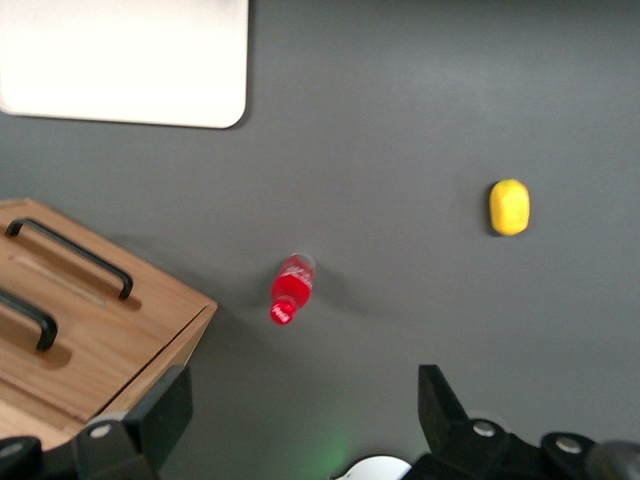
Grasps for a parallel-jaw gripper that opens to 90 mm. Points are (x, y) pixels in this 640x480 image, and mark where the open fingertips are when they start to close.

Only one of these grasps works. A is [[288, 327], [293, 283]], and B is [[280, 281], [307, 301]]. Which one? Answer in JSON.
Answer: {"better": "A", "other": "slips"}

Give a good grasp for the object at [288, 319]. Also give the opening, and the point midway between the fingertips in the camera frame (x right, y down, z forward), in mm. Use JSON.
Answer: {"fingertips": [[265, 298], [304, 311]], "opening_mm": 49, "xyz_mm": [-48, 78, 462]}

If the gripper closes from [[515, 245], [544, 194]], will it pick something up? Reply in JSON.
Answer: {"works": false, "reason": "slips"}

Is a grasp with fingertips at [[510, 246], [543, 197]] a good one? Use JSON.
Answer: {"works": false, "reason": "slips"}

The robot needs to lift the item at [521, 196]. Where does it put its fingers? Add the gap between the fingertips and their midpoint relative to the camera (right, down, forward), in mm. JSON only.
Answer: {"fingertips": [[478, 208], [532, 204]], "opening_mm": 79, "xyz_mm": [269, -51, 571]}

